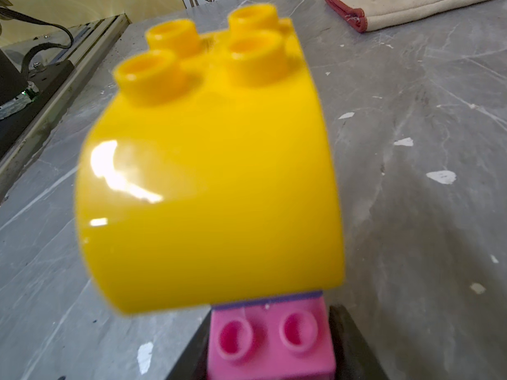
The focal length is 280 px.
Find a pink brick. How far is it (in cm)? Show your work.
Pixel: (269, 349)
Opposite edges: (208, 353), (331, 340)
Size in the image = √((331 - 208)² + (353 - 340)²) = 124 px
Real size ≈ 3.0 cm
Depth = focal length × real size / size in the image = 280 × 3.0 / 124 = 6.8 cm
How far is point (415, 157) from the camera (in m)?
0.150
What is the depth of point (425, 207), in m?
0.129
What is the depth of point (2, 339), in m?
0.125
